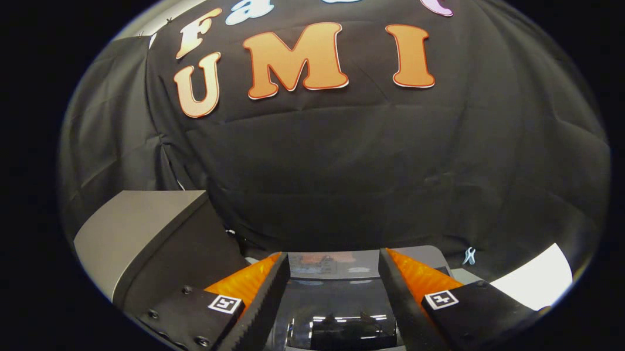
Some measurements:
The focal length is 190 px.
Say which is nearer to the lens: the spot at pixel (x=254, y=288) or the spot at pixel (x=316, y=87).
The spot at pixel (x=254, y=288).
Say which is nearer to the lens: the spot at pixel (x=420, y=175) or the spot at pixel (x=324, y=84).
The spot at pixel (x=324, y=84).
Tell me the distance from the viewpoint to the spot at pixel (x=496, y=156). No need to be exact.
590 mm.
